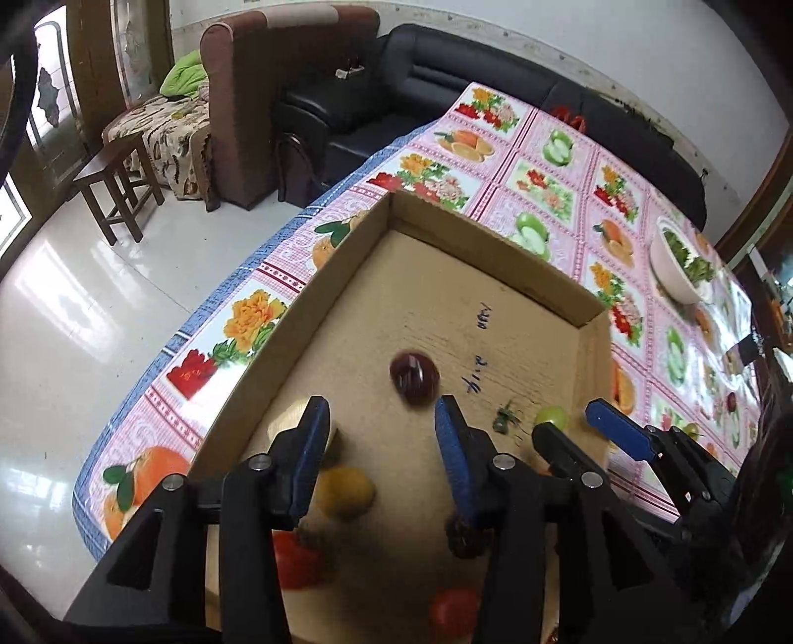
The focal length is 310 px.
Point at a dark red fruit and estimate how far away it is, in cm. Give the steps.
Pixel: (414, 378)
Endpoints: (395, 389), (437, 367)
Size in pixels = sqrt((437 - 395)^2 + (389 - 367)^2) = 47 px
Actual size ≈ 2.6 cm
Distance = focal length * actual size / size in pixels = 310 * 2.6 / 47 = 17.1 cm
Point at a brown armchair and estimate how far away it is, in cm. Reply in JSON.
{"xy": [258, 99], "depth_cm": 87.3}
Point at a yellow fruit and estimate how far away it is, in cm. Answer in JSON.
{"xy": [345, 491], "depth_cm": 12.6}
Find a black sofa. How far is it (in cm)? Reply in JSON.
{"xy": [446, 70], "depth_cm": 100.1}
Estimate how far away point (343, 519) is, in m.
0.137
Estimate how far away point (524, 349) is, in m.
0.208
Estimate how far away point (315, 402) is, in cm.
11.3
